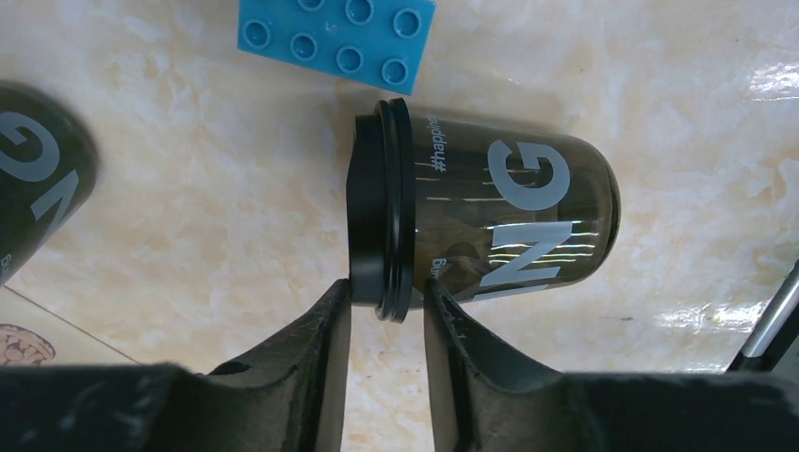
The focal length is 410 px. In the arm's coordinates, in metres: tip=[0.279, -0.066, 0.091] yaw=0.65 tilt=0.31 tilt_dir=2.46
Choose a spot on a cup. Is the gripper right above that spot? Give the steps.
Cup: at (483, 211)
Spot straight below the gripper: (389, 284)
Error right in the image ≈ 0.032 m
Error up in the image ≈ 0.029 m
Image right, in the arm's axes = (cos(yaw), sin(yaw)) = (cos(0.65), sin(0.65)) = (0.796, 0.605)
Image up, in the arm's axes = (-sin(yaw), cos(yaw)) = (-0.605, 0.796)
Move = error right × image right + error up × image up = 0.032 × (0.796, 0.605) + 0.029 × (-0.605, 0.796) = (0.008, 0.042) m
New position = tip + move = (0.279, -0.066) + (0.008, 0.042) = (0.287, -0.024) m
Length of the move = √(0.008² + 0.042²) = 0.043 m
Lined up (within 0.02 m)? 0.043 ≥ 0.02, so no
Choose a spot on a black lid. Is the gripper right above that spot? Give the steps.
Black lid: at (381, 202)
Spot straight below the gripper: (389, 284)
Error right in the image ≈ -0.002 m
Error up in the image ≈ 0.034 m
Image right, in the arm's axes = (cos(yaw), sin(yaw)) = (cos(0.65), sin(0.65)) = (0.796, 0.605)
Image up, in the arm's axes = (-sin(yaw), cos(yaw)) = (-0.605, 0.796)
Move = error right × image right + error up × image up = -0.002 × (0.796, 0.605) + 0.034 × (-0.605, 0.796) = (-0.022, 0.026) m
New position = tip + move = (0.279, -0.066) + (-0.022, 0.026) = (0.257, -0.040) m
Length of the move = √((-0.022)² + 0.026²) = 0.034 m
Lined up (within 0.02 m)? 0.034 ≥ 0.02, so no
